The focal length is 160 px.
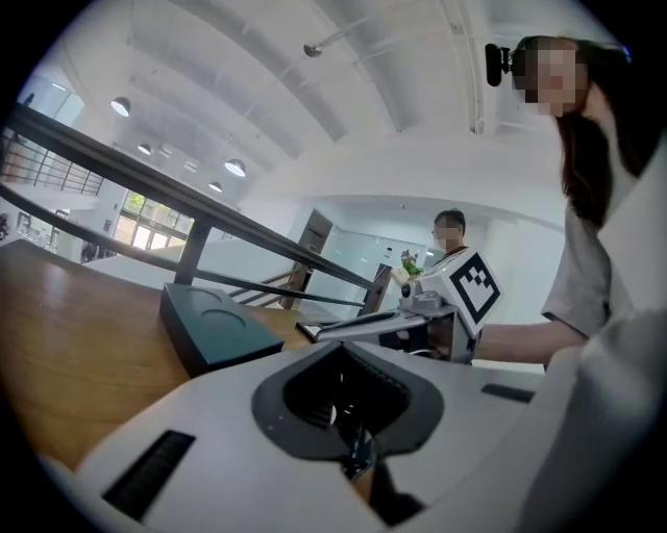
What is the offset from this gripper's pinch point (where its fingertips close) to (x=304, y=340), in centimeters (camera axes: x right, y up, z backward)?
(-10.3, -17.3, -33.4)

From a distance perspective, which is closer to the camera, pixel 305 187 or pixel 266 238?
pixel 266 238

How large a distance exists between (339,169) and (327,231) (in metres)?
2.182

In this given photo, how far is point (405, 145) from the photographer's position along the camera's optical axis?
1940 mm

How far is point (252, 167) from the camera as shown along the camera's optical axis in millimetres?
4354

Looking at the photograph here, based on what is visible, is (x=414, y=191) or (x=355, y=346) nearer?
(x=355, y=346)

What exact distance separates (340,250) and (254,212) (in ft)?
9.699

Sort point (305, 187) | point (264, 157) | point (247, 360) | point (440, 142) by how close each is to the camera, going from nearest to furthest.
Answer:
point (247, 360), point (440, 142), point (305, 187), point (264, 157)

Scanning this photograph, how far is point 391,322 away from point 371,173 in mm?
2542

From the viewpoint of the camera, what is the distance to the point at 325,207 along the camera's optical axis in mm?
4028

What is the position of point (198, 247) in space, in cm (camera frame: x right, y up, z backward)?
(-43.2, 6.0, -39.9)

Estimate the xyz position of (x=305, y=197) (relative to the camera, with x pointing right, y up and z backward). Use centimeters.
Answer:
(-61.1, 138.1, -296.1)

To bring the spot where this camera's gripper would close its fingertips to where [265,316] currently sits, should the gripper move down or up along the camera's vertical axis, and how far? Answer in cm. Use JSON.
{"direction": "down", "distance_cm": 11.6}

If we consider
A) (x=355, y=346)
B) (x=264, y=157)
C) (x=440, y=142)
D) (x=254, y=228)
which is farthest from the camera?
(x=264, y=157)

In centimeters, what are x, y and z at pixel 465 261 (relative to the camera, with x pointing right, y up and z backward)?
(12.0, 0.4, -12.3)

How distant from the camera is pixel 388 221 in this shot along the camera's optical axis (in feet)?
12.307

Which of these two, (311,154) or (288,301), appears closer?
(288,301)

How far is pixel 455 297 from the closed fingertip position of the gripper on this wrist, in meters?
0.097

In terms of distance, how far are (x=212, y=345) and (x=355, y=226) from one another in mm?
4353

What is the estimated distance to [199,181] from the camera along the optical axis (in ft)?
13.202

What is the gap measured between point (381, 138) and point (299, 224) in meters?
2.396

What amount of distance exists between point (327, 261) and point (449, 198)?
5.194 ft

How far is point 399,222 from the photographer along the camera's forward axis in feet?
11.795

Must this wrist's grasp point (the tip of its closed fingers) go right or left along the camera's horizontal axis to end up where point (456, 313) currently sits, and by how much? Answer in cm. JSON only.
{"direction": "right", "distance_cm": 9.3}

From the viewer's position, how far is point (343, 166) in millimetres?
2568

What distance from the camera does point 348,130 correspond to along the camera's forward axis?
2.694m

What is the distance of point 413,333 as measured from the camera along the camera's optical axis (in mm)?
124
